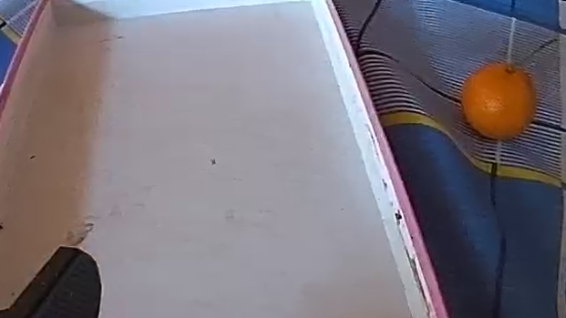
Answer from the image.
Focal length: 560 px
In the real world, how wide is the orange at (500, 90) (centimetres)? 3.9 centimetres
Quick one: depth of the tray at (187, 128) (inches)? 11.1 inches
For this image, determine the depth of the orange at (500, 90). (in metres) 0.278 metres
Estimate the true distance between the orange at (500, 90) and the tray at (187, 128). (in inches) 6.4 inches
